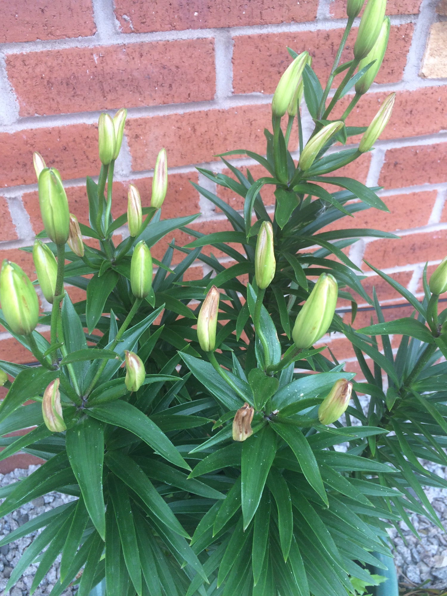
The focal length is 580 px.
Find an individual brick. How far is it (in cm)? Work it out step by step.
Position in the image: (112, 76)
Edge pixels: (12, 83), (214, 69)
Size in the image = sqrt((214 - 12)^2 + (83 - 69)^2) = 202 px
Real size: about 24.5 cm
Depth = focal length * real size / size in the image = 580 * 24.5 / 202 = 70.3 cm
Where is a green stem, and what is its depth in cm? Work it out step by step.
Position in the image: (56, 300)
Edge pixels: (53, 363), (61, 244)
Size in the image = sqrt((61 - 53)^2 + (363 - 244)^2) = 119 px
Real size: about 7.9 cm
Depth = focal length * real size / size in the image = 580 * 7.9 / 119 = 38.5 cm
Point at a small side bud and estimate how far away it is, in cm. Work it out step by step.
Position in the image: (316, 312)
Edge pixels: (300, 347), (332, 276)
Size in the image = sqrt((332 - 300)^2 + (347 - 276)^2) = 78 px
Real size: about 5.1 cm
Depth = focal length * real size / size in the image = 580 * 5.1 / 78 = 37.9 cm
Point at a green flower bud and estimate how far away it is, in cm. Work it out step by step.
Position in the image: (372, 56)
Edge pixels: (359, 94), (389, 17)
Size in the image = sqrt((389 - 359)^2 + (94 - 17)^2) = 83 px
Real size: about 7.4 cm
Depth = focal length * real size / size in the image = 580 * 7.4 / 83 = 51.7 cm
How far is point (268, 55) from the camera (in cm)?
73.2
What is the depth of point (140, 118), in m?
0.744
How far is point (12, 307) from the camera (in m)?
0.351
